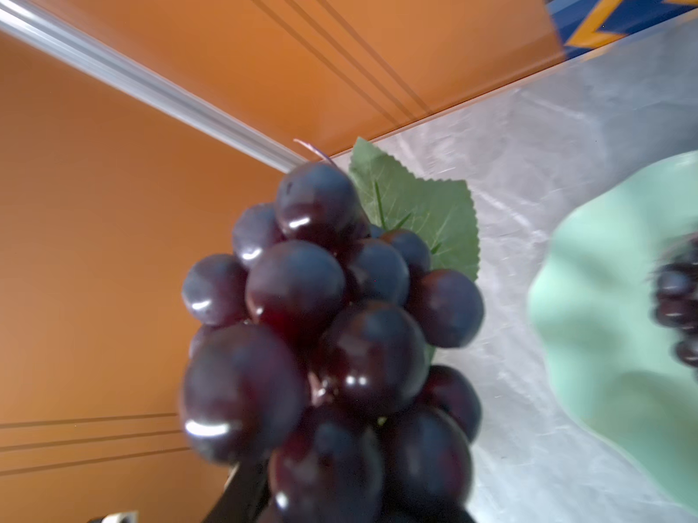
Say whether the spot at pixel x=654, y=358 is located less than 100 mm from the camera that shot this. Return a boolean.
false
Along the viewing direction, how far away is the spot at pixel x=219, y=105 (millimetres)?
648 mm
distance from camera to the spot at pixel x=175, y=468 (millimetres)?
664 mm
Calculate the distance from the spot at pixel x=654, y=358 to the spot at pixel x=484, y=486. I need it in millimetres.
201 mm
